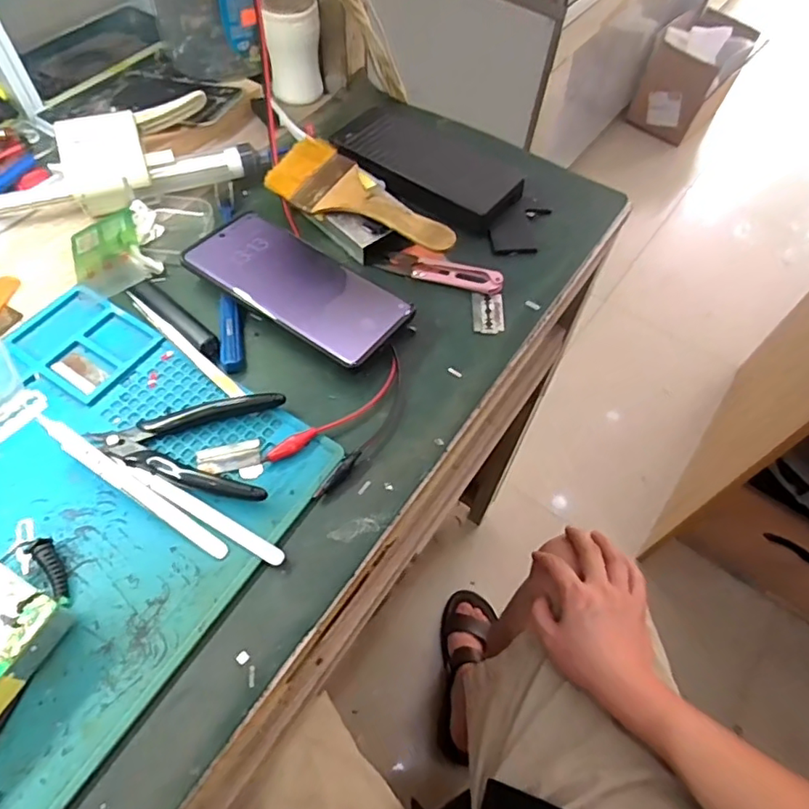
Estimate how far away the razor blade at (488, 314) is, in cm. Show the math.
Edge pixels: (488, 295), (488, 335)
Physical size across the view ~ 3.0 cm
Size in the image = 335 - 295 = 40 px
Focal length ~ 570 px
Distance from the camera = focal length * physical size / size in the image = 570 * 3.0 / 40 = 42.8 cm
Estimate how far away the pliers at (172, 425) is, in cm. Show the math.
Edge pixels: (90, 440), (285, 396)
Physical size across the view ~ 12.6 cm
Size in the image = sqrt((285 - 90)**2 + (440 - 396)**2) = 200 px
Distance from the camera = focal length * physical size / size in the image = 570 * 12.6 / 200 = 35.9 cm
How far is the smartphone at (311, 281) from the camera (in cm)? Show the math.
Edge pixels: (214, 232), (388, 340)
Physical size across the view ~ 14.9 cm
Size in the image = sqrt((388 - 214)**2 + (340 - 232)**2) = 205 px
Distance from the camera = focal length * physical size / size in the image = 570 * 14.9 / 205 = 41.4 cm
